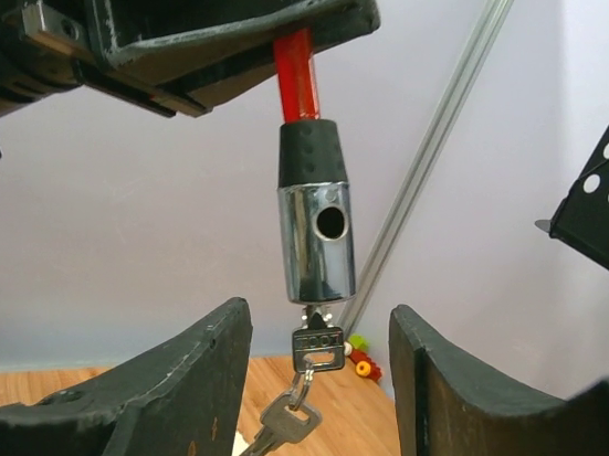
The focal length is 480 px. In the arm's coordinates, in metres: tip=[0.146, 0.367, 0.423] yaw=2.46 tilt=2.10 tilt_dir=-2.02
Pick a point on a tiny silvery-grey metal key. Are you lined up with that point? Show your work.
Tiny silvery-grey metal key: pixel (287, 427)
Spot straight below the gripper: (293, 367)
Gap right in the picture ≈ 0.007 m
Gap up in the picture ≈ 0.003 m
Picture right, in the arm's axes = (cos(yaw), sin(yaw)) = (cos(2.46), sin(2.46)) = (-0.777, 0.630)
Picture up, in the arm's axes = (-sin(yaw), cos(yaw)) = (-0.630, -0.777)
Move = gap right · picture right + gap up · picture up = 0.007 · (-0.777, 0.630) + 0.003 · (-0.630, -0.777) = (-0.007, 0.002) m
New position = tip + move = (0.146, 0.367) + (-0.007, 0.002) = (0.139, 0.369) m
Length of the move = √((-0.007)² + 0.002²) = 0.007 m
Lined up (within 0.02 m)? 0.007 < 0.02, so yes
